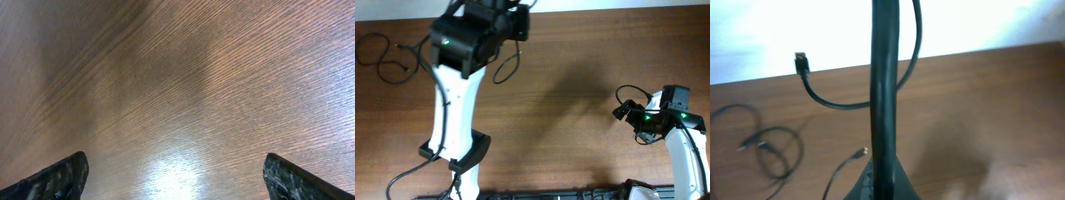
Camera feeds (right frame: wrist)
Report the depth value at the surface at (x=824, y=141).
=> around 506 millimeters
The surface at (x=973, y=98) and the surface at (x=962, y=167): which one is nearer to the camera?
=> the surface at (x=962, y=167)
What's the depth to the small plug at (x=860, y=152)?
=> around 502 millimeters
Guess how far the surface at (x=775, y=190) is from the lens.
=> around 445 millimeters
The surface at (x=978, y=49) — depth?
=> around 689 millimeters
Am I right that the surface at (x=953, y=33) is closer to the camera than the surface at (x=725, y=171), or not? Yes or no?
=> no
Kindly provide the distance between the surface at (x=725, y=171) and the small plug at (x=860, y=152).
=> around 340 millimeters
